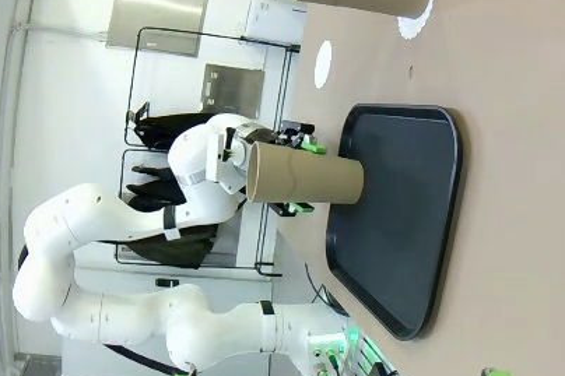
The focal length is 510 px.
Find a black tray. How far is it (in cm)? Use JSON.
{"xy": [386, 241], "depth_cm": 64.6}
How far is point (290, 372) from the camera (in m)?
4.041
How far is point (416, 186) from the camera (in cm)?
58.1
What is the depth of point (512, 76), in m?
0.421
